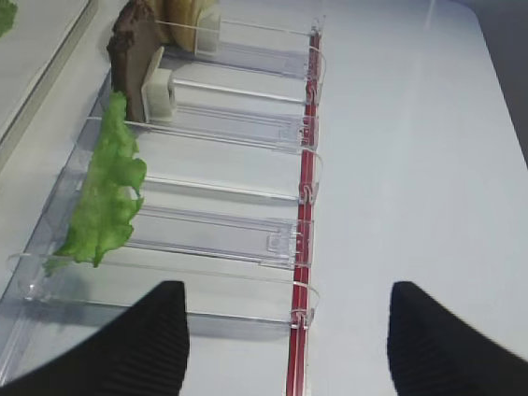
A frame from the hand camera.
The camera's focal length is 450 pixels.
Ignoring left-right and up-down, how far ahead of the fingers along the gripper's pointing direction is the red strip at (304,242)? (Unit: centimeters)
It's 20.1 cm.
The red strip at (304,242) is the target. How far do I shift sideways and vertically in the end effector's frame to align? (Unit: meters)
Go 0.011 m to the right and 0.079 m down.
